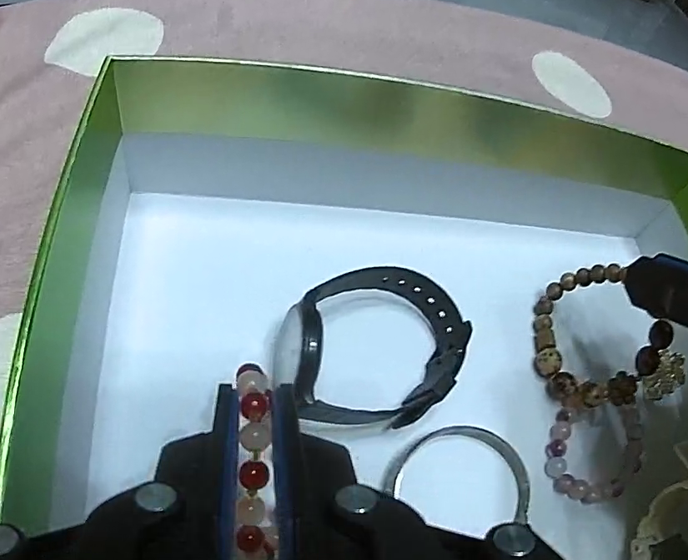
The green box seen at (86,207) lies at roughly 136 millimeters from the camera.
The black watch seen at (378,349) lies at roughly 193 millimeters from the camera.
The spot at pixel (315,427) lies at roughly 169 millimeters from the camera.
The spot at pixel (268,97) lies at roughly 165 millimeters from the camera.
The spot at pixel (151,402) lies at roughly 162 millimeters from the camera.
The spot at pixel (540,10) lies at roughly 1435 millimeters from the camera.
